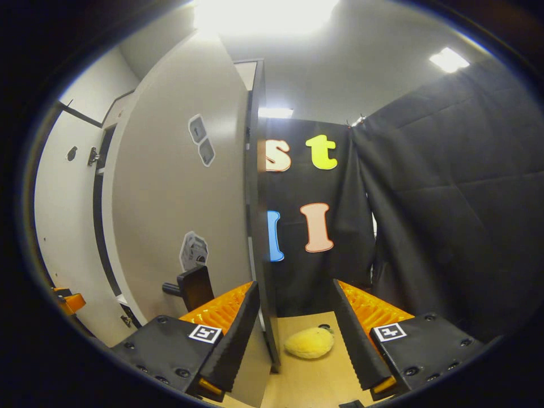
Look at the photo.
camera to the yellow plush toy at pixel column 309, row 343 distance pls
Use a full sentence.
The range from the camera to the yellow plush toy at pixel column 309, row 343 is 42.5cm.

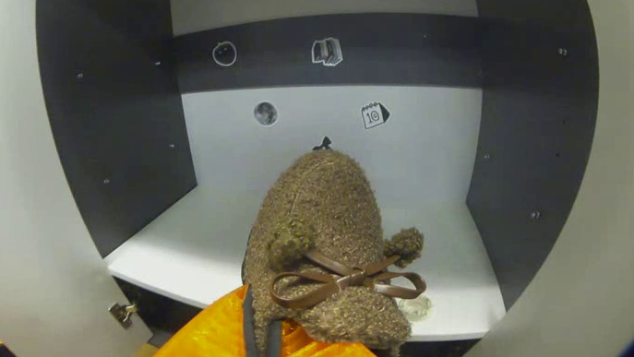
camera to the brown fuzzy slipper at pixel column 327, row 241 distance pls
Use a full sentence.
The range from the camera to the brown fuzzy slipper at pixel column 327, row 241 is 12.8cm.

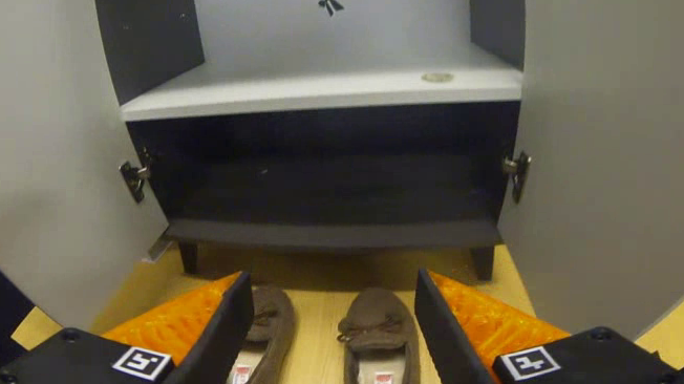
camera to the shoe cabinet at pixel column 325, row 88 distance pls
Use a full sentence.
The range from the camera to the shoe cabinet at pixel column 325, row 88 is 30.8cm.

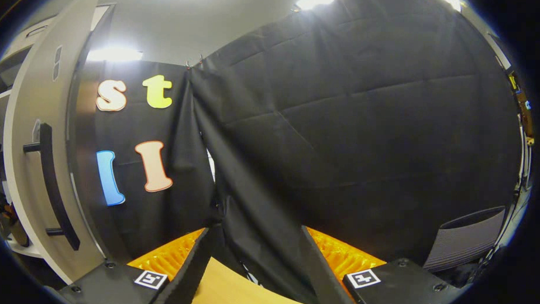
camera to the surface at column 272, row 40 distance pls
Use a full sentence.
The range from the camera to the surface at column 272, row 40 is 73.2cm.

